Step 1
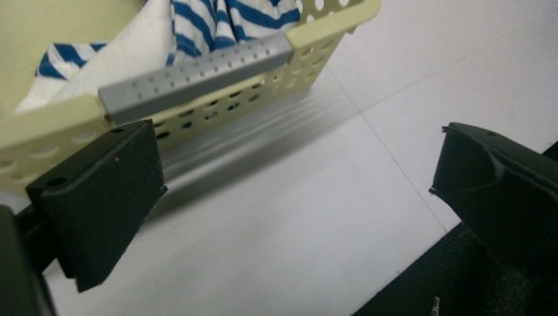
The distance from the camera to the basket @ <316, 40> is 130 millimetres.
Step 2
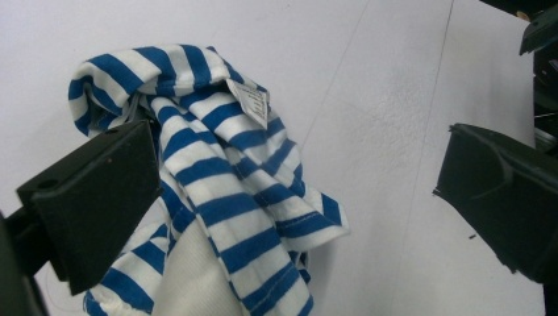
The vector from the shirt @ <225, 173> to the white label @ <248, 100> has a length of 45 millimetres.
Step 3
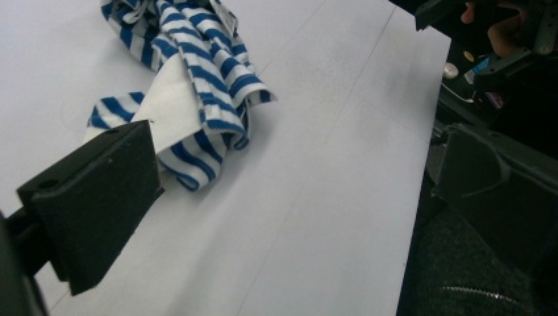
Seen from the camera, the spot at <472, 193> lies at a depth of 78 millimetres.
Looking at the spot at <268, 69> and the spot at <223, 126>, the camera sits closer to the spot at <223, 126>.
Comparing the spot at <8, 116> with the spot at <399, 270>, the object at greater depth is the spot at <399, 270>.
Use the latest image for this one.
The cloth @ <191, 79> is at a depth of 174 millimetres.
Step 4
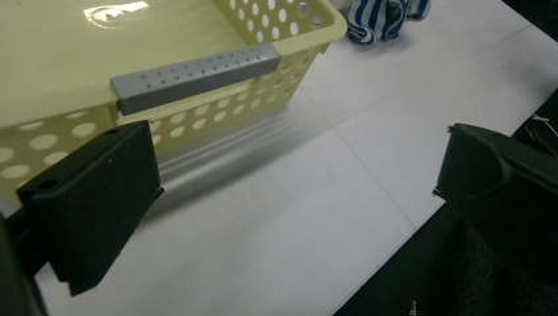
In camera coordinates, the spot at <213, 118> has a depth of 185 millimetres.
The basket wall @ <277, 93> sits 210 millimetres from the camera.
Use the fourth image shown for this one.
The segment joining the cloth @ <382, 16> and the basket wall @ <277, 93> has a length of 197 millimetres.
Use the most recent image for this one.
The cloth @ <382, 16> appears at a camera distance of 321 millimetres.
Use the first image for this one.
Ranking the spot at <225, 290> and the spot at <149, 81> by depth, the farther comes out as the spot at <225, 290>.
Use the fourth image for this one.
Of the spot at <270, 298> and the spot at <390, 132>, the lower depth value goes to the spot at <270, 298>.
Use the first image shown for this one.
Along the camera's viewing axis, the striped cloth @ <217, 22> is 158 millimetres out.
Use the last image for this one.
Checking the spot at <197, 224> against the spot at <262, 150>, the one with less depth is the spot at <197, 224>.
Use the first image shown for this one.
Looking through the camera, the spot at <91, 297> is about 142 millimetres away.
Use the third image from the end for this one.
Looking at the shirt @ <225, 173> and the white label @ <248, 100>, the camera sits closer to the shirt.
